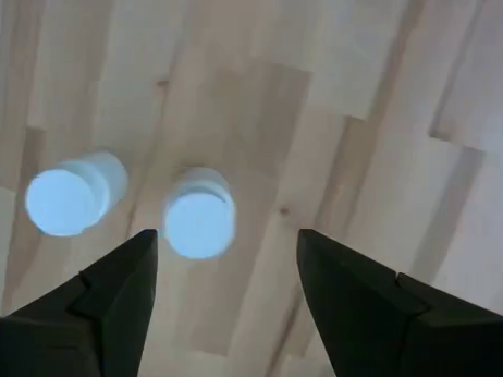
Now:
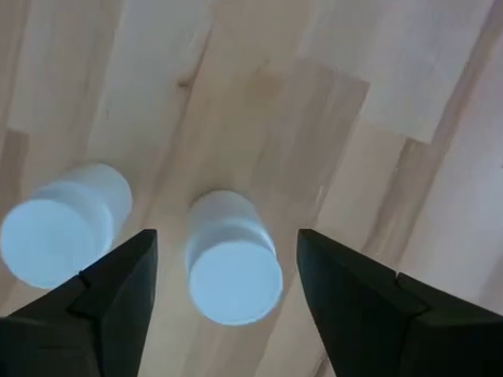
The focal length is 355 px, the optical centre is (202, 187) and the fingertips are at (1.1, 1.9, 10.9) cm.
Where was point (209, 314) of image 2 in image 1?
[182, 251]
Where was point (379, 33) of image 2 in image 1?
[316, 32]
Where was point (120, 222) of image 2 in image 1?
[117, 199]
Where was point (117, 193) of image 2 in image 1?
[115, 175]
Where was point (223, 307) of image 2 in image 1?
[191, 245]
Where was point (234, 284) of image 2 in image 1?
[199, 228]
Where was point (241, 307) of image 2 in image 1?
[204, 244]
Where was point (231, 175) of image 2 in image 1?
[205, 155]
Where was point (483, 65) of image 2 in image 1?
[404, 53]
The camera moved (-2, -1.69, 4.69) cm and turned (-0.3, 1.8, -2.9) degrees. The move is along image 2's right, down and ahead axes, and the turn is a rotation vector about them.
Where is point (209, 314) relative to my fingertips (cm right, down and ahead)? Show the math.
Same point in image 1: (182, 251)
Lens distortion: small
Corrected for the turn = (182, 251) rotated by (0.3, -1.8, 2.9) degrees = (168, 248)
Parallax in y = 248 - 314 = -66 px
Pixels from centre = 248 - 187 = 61 px
Depth = (focal length * move down - pixels from centre * move ahead) / parallax = (355 * (-1.69) - 61 * 4.69) / (-66) = (-599.95 - 286.09) / (-66) = -886.04 / (-66) = 13.4 cm
Right of the camera = (x - centre x) * depth / focal length = (209 - 202) * 13.4 / 355 = 0.3 cm
Down from the camera = (y - centre y) * depth / focal length = (314 - 187) * 13.4 / 355 = 4.8 cm
From the fingertips = (right, down, depth) - fingertips = (0.3, 4.8, 13.4) - (1.1, 1.9, 10.9) = (-0.8, 2.9, 2.5) cm
Between the fingers? no
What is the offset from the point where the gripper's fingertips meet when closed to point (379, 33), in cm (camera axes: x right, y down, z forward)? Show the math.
Same point in image 1: (316, 32)
Lens distortion: small
Corrected for the turn = (316, 32) rotated by (0.3, -1.8, 2.9) degrees = (312, 37)
Parallax in x = 312 - 379 = -67 px
Pixels from centre = 312 - 202 = 110 px
Depth = (focal length * move right - pixels from centre * move ahead) / parallax = (355 * (-2) - 110 * 4.69) / (-67) = (-710 - 515.9) / (-67) = -1225.9 / (-67) = 18.3 cm
Right of the camera ≈ 9.2 cm
Down from the camera ≈ -8.1 cm
From the fingertips = (right, down, depth) - fingertips = (9.2, -8.1, 18.3) - (1.1, 1.9, 10.9) = (8.1, -10.0, 7.4) cm
Between the fingers? no
